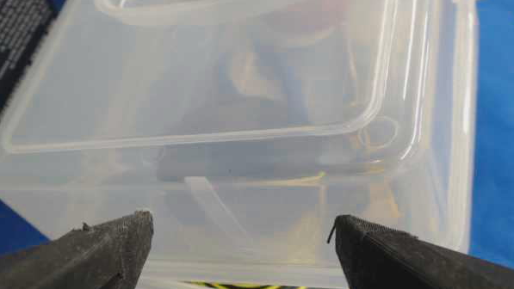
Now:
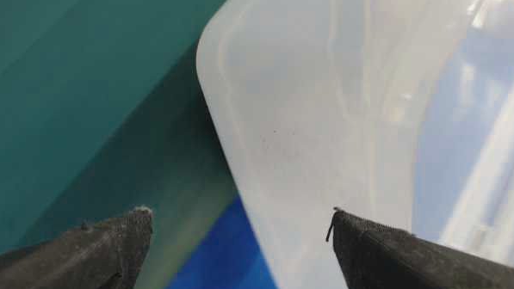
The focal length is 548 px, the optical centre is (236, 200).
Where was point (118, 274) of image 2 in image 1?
on the gripper
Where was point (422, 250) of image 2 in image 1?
on the gripper
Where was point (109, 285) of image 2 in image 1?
on the gripper
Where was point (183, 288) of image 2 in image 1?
out of view
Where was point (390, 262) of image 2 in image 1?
on the gripper
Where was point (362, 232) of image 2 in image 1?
on the gripper
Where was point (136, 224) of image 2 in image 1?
on the gripper
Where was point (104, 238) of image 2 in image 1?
on the gripper
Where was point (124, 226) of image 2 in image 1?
on the gripper
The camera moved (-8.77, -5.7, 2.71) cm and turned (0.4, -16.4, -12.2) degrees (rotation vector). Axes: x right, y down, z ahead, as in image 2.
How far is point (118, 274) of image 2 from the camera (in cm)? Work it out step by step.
Match in image 1: it moves with the camera, so can't triangulate
Estimated depth ~ 14.1 cm
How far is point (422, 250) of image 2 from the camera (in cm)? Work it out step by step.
Match in image 1: it moves with the camera, so can't triangulate
Estimated depth ~ 11.8 cm
